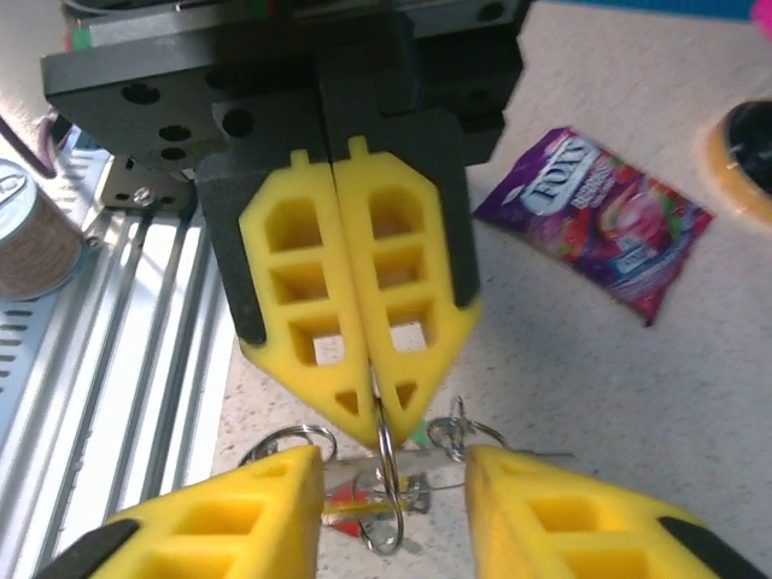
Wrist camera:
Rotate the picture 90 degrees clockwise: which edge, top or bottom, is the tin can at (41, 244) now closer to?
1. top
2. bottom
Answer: 1.
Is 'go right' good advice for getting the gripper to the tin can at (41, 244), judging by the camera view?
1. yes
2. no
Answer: 2.
